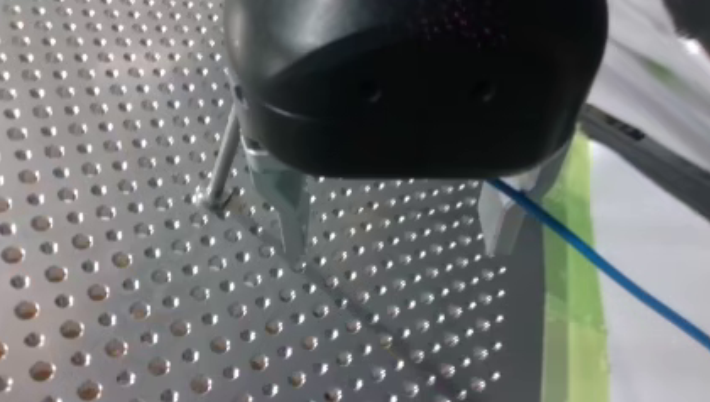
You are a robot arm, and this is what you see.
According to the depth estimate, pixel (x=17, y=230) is 24 cm from the camera.
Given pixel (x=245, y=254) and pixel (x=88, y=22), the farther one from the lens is pixel (x=88, y=22).
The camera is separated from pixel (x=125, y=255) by 25 cm.
